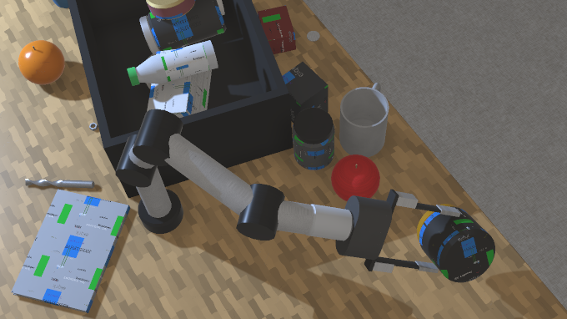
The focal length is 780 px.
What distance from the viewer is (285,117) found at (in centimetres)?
128.7

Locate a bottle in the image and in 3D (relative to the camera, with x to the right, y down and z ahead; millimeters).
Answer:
(175, 64), at (-178, -156, 1283)

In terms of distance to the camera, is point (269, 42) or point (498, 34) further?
point (498, 34)

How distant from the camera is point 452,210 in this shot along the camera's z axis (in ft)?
3.74

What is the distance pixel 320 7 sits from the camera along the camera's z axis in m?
2.69

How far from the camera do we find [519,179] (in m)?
2.32

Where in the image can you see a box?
[305, 89]

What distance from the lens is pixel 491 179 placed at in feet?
7.62

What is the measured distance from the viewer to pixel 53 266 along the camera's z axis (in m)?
1.28

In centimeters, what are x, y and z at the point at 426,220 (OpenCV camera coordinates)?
(21.7, 9.2, 117.4)

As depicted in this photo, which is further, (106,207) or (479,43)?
(479,43)

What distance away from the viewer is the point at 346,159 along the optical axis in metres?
1.28

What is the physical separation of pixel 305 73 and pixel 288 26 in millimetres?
147

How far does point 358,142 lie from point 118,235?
43.4cm

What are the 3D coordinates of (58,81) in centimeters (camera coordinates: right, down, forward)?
(-42.5, -14.7, 147.5)

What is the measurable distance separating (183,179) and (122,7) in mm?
388

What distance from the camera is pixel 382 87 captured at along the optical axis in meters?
2.51

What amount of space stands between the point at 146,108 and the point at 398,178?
1.564 ft
